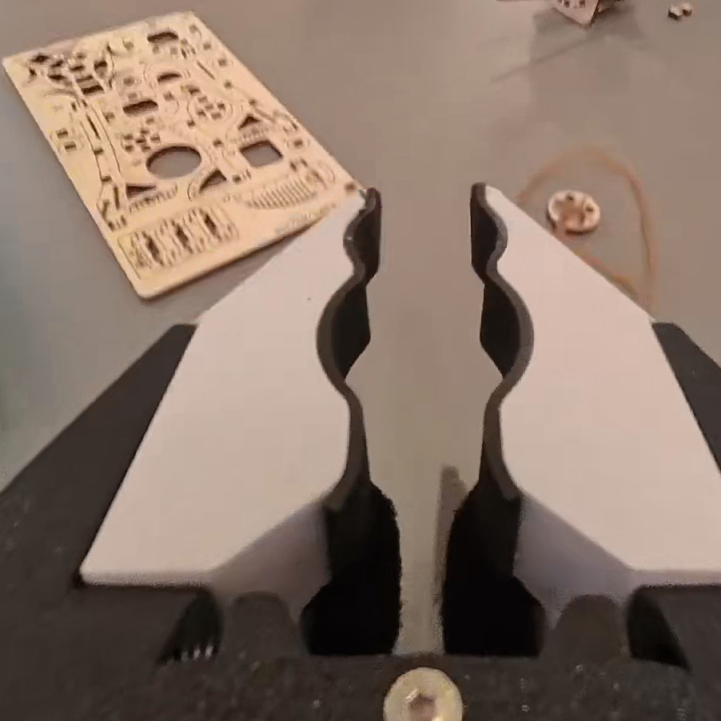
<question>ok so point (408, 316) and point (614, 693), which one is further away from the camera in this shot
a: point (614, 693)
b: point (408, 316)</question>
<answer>b</answer>
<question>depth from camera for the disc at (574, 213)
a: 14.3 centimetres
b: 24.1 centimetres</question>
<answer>b</answer>
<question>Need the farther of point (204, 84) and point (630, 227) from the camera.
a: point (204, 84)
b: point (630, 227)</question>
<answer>a</answer>
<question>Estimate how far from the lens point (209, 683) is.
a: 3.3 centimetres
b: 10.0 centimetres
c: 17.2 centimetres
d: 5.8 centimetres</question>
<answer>d</answer>
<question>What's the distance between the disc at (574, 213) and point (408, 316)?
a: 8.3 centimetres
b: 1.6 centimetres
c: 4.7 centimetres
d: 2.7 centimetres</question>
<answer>a</answer>
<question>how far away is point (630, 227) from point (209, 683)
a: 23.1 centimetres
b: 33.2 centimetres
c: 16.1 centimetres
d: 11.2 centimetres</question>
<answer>a</answer>
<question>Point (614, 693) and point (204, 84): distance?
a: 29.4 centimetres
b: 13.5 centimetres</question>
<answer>a</answer>
